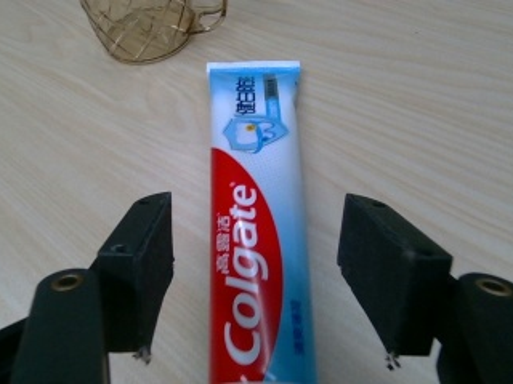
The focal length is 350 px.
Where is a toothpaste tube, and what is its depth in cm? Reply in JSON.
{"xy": [262, 314], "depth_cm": 12.0}
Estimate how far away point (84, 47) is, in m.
0.263
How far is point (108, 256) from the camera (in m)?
0.069
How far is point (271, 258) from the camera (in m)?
0.130
